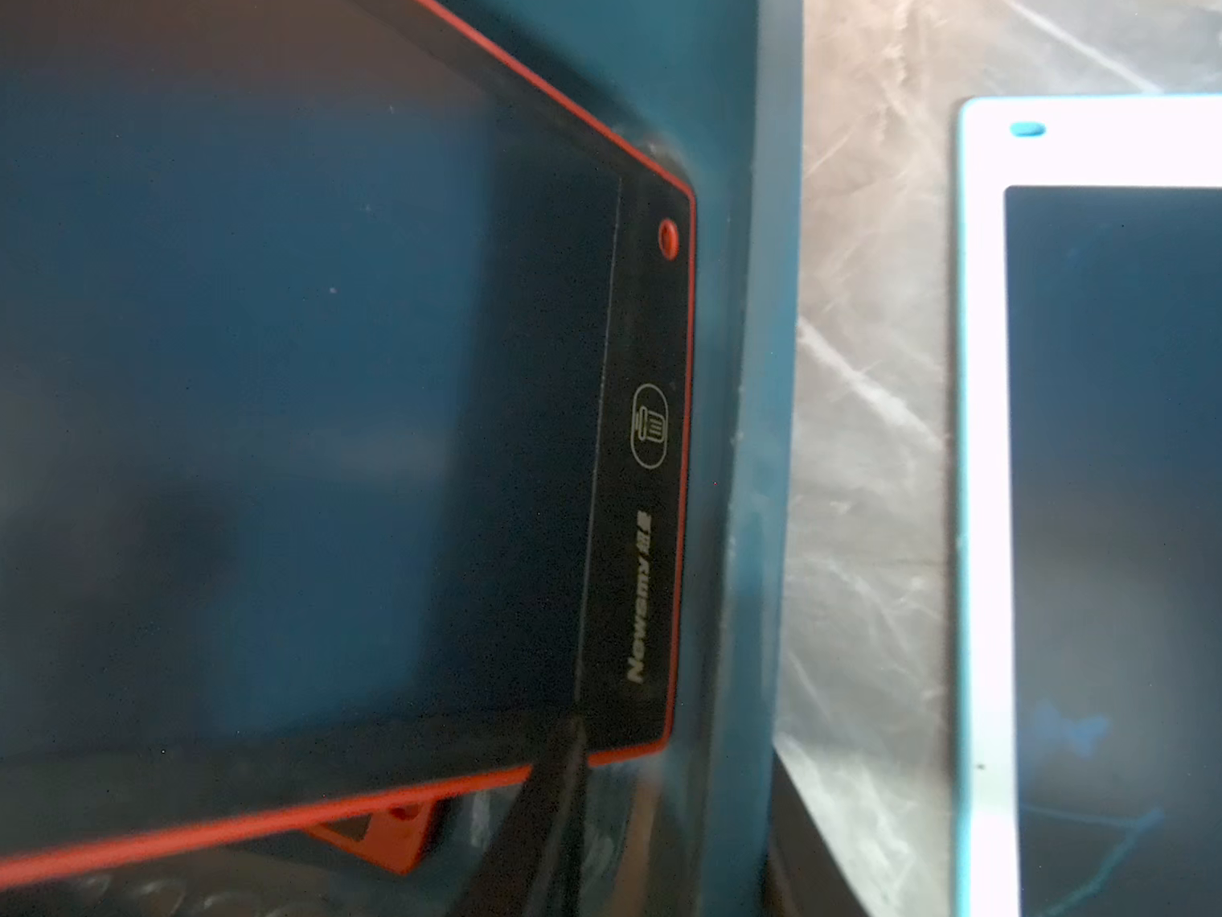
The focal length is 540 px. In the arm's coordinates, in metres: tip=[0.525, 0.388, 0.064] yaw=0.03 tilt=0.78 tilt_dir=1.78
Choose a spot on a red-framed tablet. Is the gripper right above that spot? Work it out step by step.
Red-framed tablet: pixel (297, 295)
Going straight down, the gripper lands at: (694, 705)
Offset right in the picture ≈ -0.066 m
Offset up in the picture ≈ 0.074 m
Picture right, in the arm's axes = (cos(yaw), sin(yaw)) = (cos(0.03), sin(0.03)) = (1.000, 0.030)
Picture up, in the arm's axes = (-sin(yaw), cos(yaw)) = (-0.030, 1.000)
Move = offset right × picture right + offset up × picture up = -0.066 × (1.000, 0.030) + 0.074 × (-0.030, 1.000) = (-0.068, 0.072) m
New position = tip + move = (0.525, 0.388) + (-0.068, 0.072) = (0.457, 0.460) m
Length of the move = √((-0.068)² + 0.072²) = 0.099 m
Lined up (within 0.02 m)? 0.099 ≥ 0.02, so no
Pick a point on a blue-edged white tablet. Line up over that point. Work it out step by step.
Blue-edged white tablet: pixel (1203, 248)
Going straight down, the gripper lands at: (694, 705)
Offset right in the picture ≈ 0.138 m
Offset up in the picture ≈ 0.108 m
Picture right, in the arm's axes = (cos(yaw), sin(yaw)) = (cos(0.03), sin(0.03)) = (1.000, 0.030)
Picture up, in the arm's axes = (-sin(yaw), cos(yaw)) = (-0.030, 1.000)
Move = offset right × picture right + offset up × picture up = 0.138 × (1.000, 0.030) + 0.108 × (-0.030, 1.000) = (0.135, 0.112) m
New position = tip + move = (0.525, 0.388) + (0.135, 0.112) = (0.660, 0.500) m
Length of the move = √(0.135² + 0.112²) = 0.175 m
Already lined up (within 0.02 m)? 0.175 ≥ 0.02, so no
